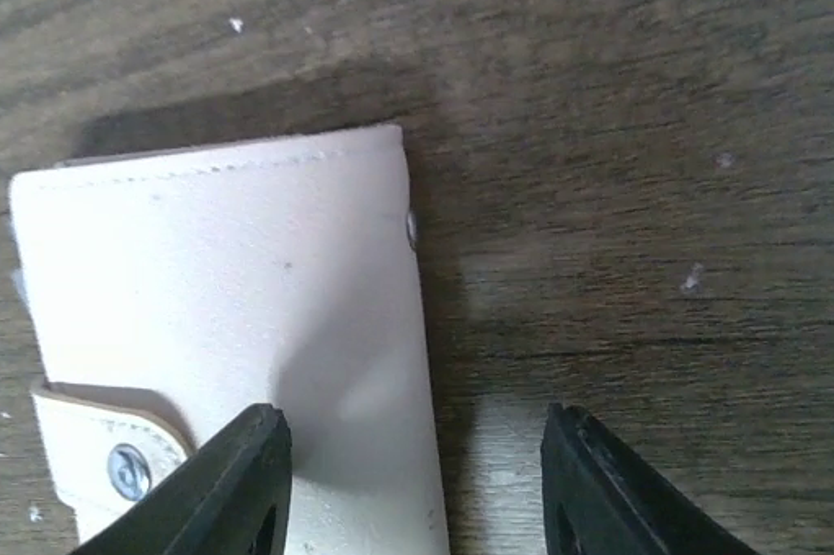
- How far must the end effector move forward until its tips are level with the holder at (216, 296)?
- 13 mm
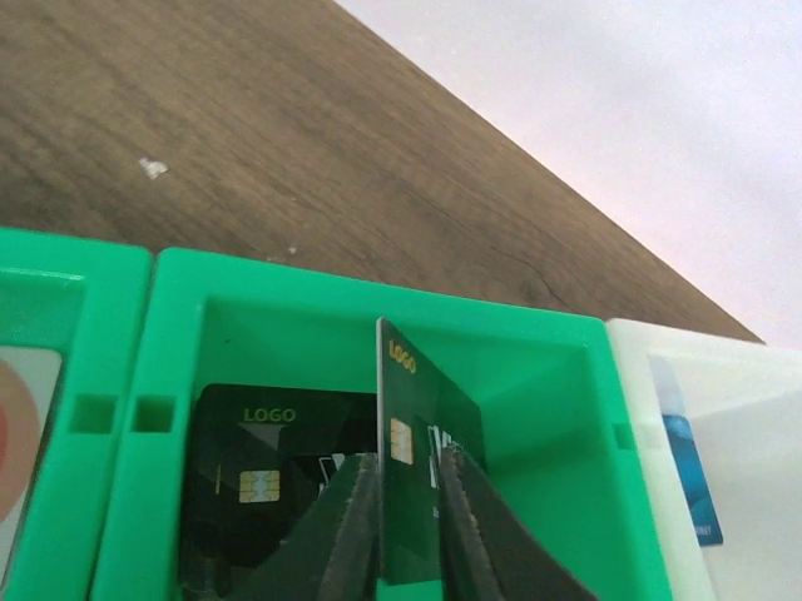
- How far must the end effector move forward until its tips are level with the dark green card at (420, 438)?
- 12 mm
